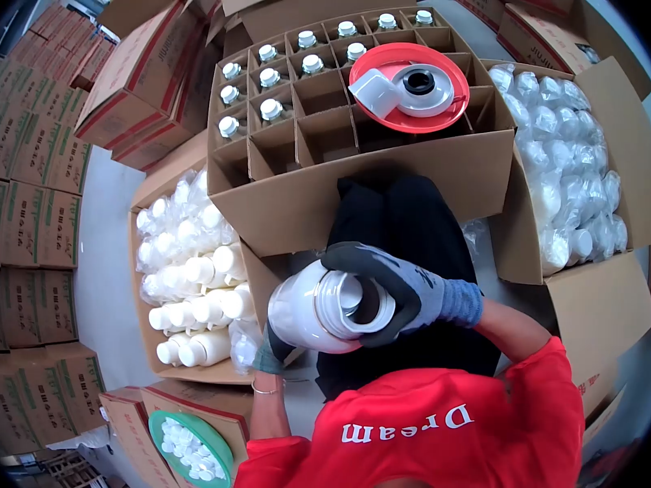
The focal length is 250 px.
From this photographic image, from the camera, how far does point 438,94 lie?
1.198 feet

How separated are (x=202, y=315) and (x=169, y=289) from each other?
0.185m

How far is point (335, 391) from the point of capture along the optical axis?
1.404 ft

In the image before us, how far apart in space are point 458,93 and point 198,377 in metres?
1.071

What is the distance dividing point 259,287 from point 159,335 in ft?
1.788

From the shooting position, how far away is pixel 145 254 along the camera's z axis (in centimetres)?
74.9

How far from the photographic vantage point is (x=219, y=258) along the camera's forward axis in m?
0.672

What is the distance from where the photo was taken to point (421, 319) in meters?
0.245

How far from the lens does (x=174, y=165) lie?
91.5 centimetres

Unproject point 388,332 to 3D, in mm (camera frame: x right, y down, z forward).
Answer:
(66, 92, 243)

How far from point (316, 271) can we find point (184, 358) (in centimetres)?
69.1

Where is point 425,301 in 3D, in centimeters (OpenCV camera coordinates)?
(10.6, 6.1, 24.4)

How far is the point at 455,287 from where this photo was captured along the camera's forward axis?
265 mm

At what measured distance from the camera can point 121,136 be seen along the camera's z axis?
828 mm

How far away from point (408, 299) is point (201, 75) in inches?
52.40

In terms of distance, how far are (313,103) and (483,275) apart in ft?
2.376

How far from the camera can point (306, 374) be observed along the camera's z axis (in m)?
0.732

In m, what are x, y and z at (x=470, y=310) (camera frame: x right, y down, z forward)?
(0.170, 0.078, 0.250)
